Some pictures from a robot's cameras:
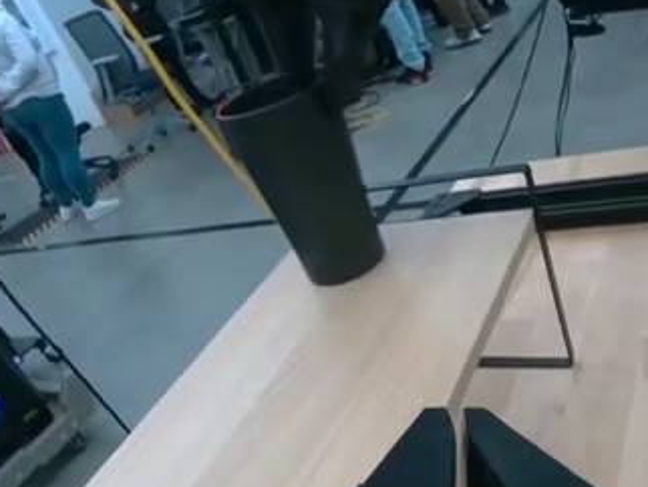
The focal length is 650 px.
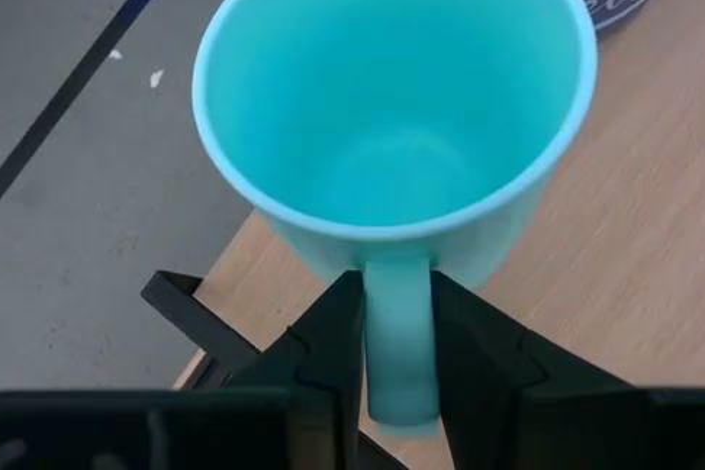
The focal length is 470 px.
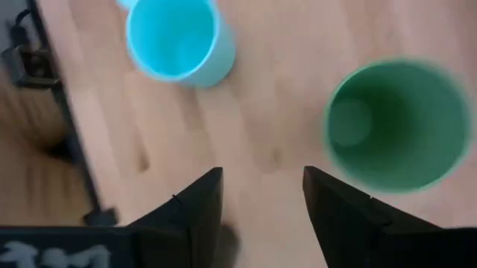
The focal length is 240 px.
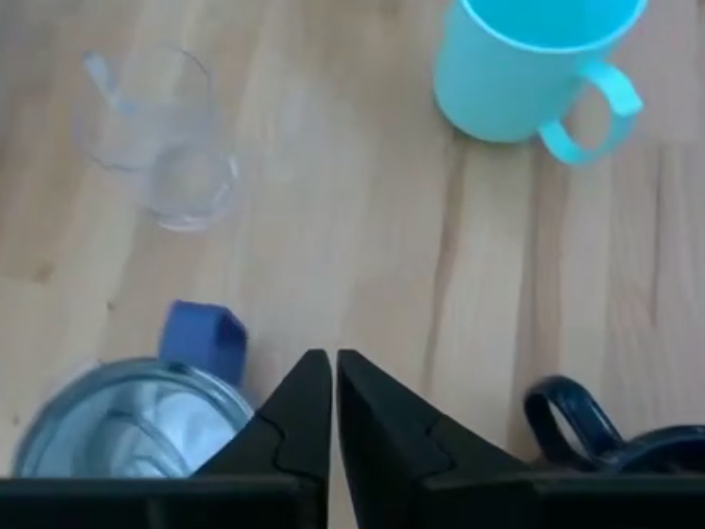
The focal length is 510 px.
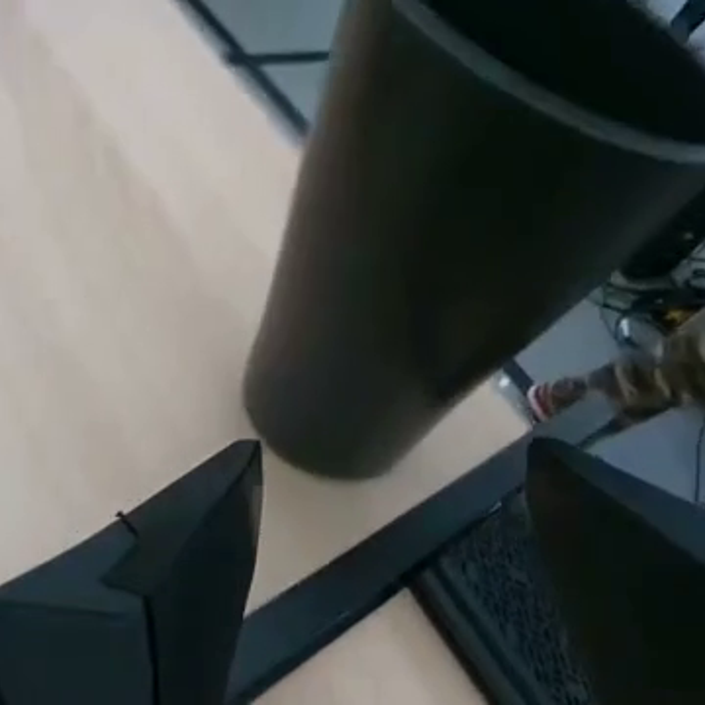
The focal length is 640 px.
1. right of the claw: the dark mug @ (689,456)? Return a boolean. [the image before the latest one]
True
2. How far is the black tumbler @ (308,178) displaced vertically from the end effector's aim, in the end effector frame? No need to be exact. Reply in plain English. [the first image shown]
Looks like 5 mm up.
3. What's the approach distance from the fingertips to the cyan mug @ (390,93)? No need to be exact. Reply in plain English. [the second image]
About 55 mm along the axis.
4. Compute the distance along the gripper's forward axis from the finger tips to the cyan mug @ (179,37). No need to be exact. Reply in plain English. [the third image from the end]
About 194 mm along the axis.
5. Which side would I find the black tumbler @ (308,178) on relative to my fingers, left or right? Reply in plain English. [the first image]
I'd say left.
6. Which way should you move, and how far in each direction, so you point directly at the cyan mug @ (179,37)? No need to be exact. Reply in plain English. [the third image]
78 mm to the left and 64 mm up to line up with the cyan mug @ (179,37).
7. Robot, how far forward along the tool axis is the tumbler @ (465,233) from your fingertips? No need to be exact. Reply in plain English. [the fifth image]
Roughly 15 mm ahead of the tips.
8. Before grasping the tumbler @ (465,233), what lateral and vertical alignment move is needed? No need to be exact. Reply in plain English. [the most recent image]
13 mm to the right and 37 mm up.
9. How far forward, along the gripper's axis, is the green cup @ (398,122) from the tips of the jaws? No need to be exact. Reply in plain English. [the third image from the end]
The green cup @ (398,122): 100 mm.
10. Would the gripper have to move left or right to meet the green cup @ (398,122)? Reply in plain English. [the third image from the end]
Pretty sure it's right.
